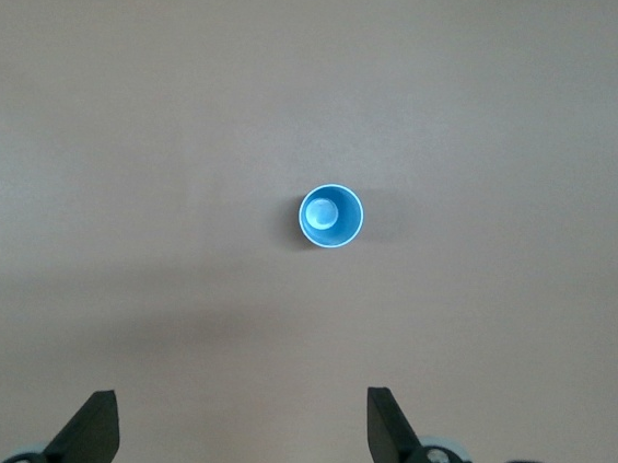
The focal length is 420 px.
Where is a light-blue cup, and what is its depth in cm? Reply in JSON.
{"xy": [331, 209], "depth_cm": 62.7}
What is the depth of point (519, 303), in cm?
63.8
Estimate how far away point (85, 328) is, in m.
0.65
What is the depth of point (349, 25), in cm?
59.9
